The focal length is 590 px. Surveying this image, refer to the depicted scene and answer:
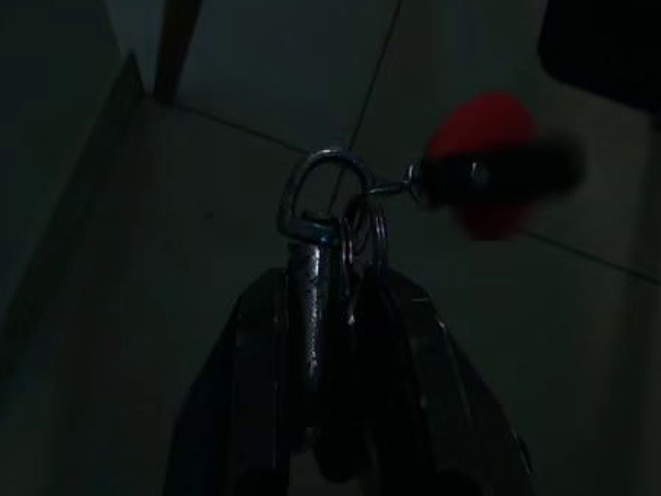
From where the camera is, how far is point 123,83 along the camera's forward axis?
2.111ft

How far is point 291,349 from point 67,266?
0.62 metres

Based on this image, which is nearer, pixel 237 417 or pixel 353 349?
pixel 237 417

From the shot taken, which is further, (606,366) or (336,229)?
(606,366)

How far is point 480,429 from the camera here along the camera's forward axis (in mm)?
72

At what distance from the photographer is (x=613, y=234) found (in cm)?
80.8

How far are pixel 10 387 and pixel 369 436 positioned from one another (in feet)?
2.05

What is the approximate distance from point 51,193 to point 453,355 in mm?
582

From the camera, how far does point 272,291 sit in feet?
0.31

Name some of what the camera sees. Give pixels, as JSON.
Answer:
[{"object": "keys", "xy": [330, 210]}, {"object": "red tag", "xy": [486, 126]}]

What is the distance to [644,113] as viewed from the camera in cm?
84.4

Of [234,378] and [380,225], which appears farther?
[380,225]

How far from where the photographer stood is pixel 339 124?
0.74 meters

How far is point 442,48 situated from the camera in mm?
796

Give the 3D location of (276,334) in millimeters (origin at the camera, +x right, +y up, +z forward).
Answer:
(-8, -12, 84)

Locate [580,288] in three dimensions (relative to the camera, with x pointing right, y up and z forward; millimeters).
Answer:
(319, -51, 789)

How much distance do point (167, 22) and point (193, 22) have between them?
29 millimetres

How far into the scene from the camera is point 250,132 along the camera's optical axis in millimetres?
718
